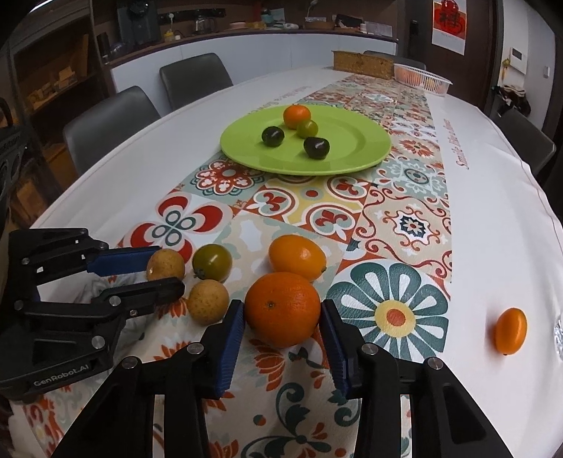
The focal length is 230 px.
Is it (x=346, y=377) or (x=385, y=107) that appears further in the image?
(x=385, y=107)

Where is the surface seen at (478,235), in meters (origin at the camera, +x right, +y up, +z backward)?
(0.197, -0.003, -0.167)

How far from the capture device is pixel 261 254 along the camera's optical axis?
16.9cm

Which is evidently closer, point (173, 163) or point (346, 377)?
point (346, 377)

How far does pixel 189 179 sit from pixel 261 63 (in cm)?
152.8

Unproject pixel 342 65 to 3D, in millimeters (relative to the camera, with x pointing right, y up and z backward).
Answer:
(258, 705, -775)

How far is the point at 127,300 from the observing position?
9.7 centimetres

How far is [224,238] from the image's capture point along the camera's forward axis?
0.182 metres

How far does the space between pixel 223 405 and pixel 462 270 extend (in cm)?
20.0

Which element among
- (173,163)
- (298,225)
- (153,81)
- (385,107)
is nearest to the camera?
(298,225)

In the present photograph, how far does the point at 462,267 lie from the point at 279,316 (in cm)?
16.1

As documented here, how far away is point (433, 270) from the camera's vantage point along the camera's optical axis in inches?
5.81

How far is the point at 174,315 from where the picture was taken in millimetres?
137

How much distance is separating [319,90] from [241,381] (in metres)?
0.600

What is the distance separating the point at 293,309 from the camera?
9.8 centimetres

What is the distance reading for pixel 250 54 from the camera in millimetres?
1176

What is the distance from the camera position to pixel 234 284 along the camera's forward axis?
15.3cm

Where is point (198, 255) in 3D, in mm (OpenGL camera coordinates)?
(-55, -17, -145)

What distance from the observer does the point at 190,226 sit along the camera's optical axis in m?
0.195

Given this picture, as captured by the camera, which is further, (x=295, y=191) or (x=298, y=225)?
(x=295, y=191)

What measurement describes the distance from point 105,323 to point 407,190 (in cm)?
26.9

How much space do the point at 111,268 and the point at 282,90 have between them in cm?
55.8

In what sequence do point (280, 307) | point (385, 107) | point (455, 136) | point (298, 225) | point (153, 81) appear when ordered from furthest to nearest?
1. point (153, 81)
2. point (385, 107)
3. point (455, 136)
4. point (298, 225)
5. point (280, 307)
